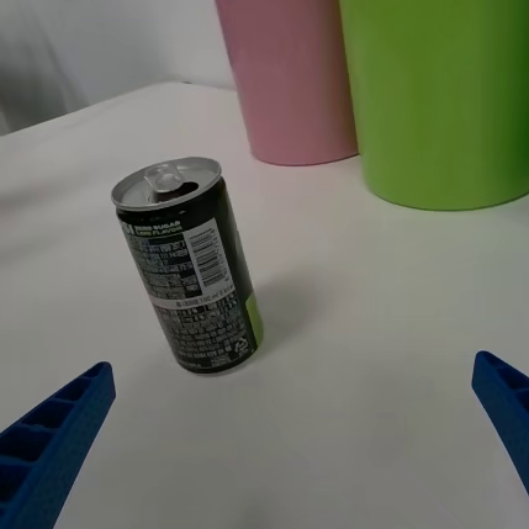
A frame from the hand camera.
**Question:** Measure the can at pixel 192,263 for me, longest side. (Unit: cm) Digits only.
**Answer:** 11.2

